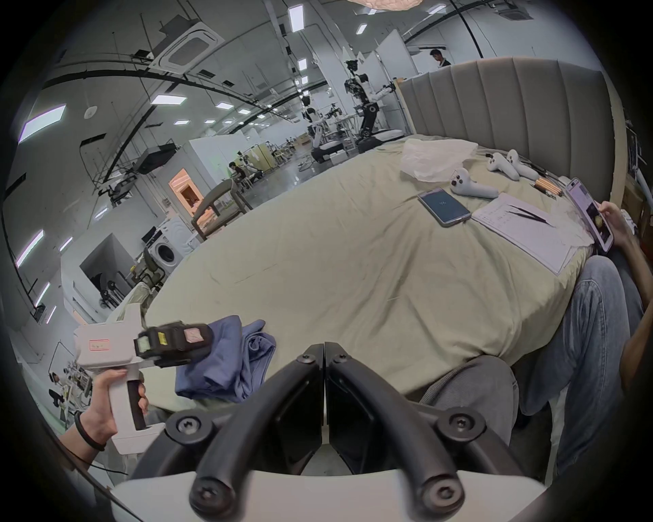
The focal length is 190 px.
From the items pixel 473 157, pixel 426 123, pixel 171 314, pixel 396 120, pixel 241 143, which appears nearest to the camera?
pixel 473 157

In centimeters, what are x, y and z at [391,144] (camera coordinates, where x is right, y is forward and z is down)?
(37.9, 95.6, -68.5)

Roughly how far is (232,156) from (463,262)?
844.0 cm

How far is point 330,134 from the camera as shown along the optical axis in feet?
12.717

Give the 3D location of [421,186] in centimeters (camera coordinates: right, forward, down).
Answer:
(26.9, 48.2, -21.5)

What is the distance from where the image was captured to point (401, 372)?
0.647 ft

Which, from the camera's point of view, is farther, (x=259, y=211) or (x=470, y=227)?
(x=259, y=211)

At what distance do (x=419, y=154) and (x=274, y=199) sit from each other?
2.759 feet

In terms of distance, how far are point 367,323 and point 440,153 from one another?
551 mm

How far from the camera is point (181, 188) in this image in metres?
5.844

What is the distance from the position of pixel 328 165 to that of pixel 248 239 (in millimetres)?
3320

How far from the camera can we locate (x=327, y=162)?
380.2 cm

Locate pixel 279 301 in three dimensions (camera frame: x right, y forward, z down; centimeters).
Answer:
(-10.0, 39.4, 8.4)

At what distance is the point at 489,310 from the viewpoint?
19.0 centimetres

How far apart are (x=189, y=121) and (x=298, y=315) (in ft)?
28.899

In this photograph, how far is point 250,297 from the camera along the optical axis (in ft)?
1.469

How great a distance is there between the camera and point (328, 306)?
32.9 cm

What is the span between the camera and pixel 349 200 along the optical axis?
1.990 ft

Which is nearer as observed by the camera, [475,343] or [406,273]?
[475,343]

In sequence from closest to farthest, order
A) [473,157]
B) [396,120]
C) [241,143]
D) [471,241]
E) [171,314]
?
[471,241]
[473,157]
[171,314]
[396,120]
[241,143]

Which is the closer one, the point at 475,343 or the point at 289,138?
the point at 475,343

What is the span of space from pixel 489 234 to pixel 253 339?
0.461 meters

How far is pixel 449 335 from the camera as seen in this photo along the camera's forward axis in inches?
7.87
